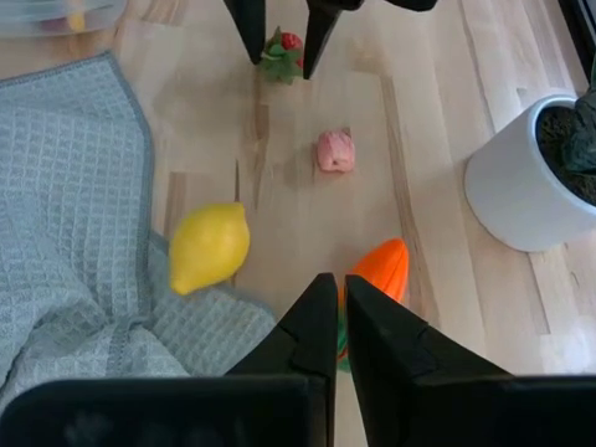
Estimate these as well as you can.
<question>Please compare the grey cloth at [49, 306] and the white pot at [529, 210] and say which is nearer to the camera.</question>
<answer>Pretty sure it's the grey cloth.</answer>
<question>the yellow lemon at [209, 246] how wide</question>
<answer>Around 0.043 m across.</answer>
